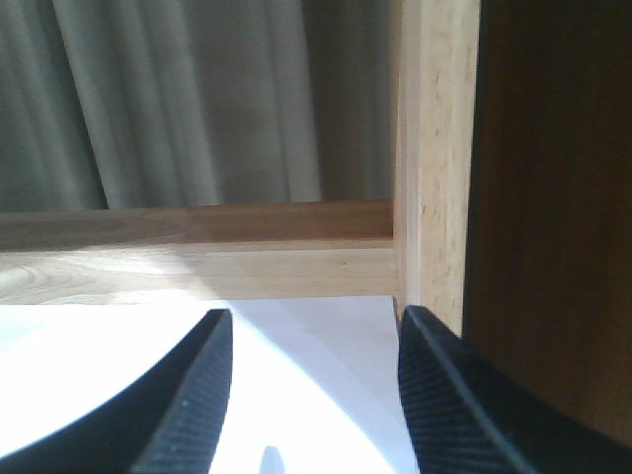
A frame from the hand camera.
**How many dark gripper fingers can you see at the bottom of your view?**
There are two dark gripper fingers.

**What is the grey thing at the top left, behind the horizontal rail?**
A grey curtain.

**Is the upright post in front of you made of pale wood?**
Yes, the upright post is pale wood.

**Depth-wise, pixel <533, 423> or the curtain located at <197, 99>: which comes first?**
I'd say pixel <533, 423>.

